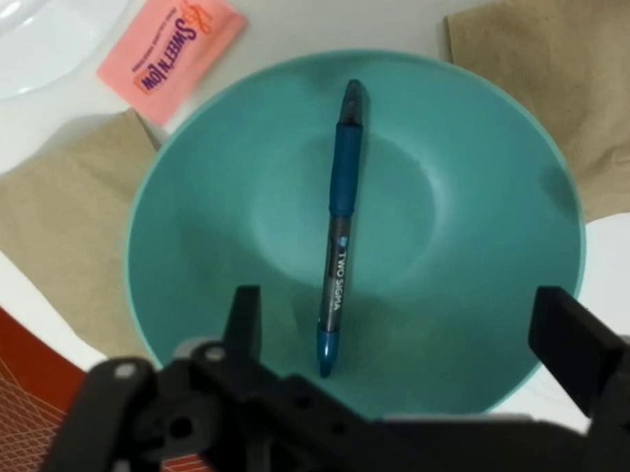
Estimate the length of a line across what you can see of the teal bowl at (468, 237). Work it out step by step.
Actual span ≈ 16.3 cm
Edges: (149, 173), (578, 285)
Span in pixels = √((578 - 149)² + (285 - 173)²) = 443 px
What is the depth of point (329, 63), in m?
0.160
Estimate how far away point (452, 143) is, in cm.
21.4
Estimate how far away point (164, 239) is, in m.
0.188
